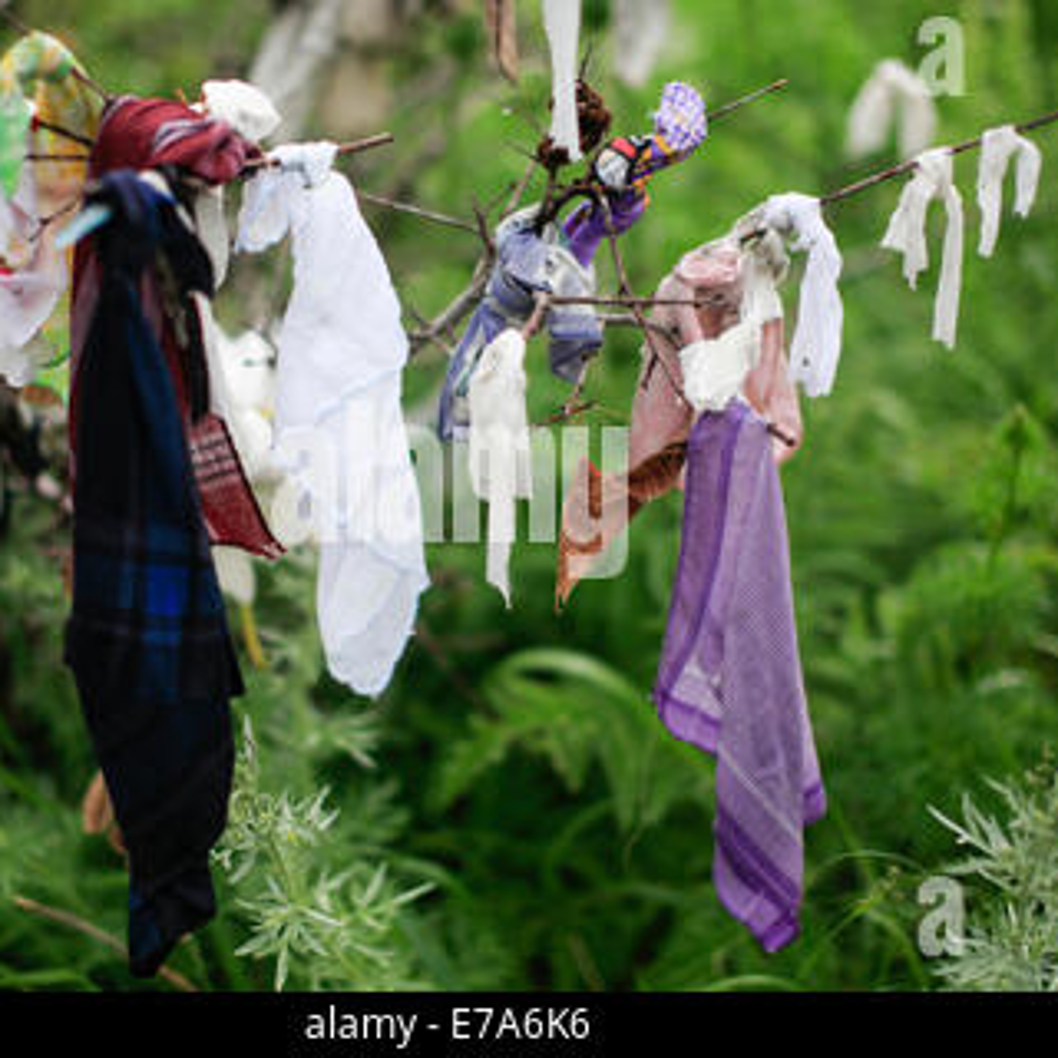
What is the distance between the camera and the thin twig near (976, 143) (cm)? Roughly 78.0 centimetres from the viewpoint.
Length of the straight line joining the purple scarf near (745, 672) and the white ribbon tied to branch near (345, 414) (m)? About 0.263 metres apart.
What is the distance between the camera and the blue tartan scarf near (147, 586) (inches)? Estimated at 29.4 inches.
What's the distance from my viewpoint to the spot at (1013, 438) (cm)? That's 116.3 centimetres.
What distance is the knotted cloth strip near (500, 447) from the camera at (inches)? 29.6 inches from the camera.
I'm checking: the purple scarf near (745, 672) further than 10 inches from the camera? Yes
